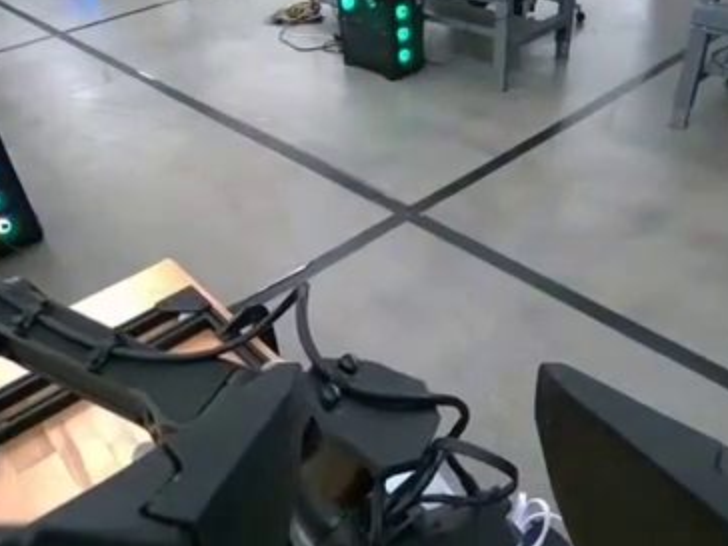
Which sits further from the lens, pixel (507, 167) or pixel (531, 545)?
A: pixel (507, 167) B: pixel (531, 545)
A: pixel (507, 167)
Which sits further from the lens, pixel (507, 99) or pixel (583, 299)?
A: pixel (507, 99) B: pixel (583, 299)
A: pixel (507, 99)
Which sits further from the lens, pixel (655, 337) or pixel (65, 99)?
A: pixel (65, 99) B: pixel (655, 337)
A: pixel (65, 99)
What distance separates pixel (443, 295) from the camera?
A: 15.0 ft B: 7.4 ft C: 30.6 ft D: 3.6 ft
B: 7.4 ft
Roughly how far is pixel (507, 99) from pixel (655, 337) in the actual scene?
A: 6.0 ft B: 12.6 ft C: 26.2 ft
A: 6.0 ft
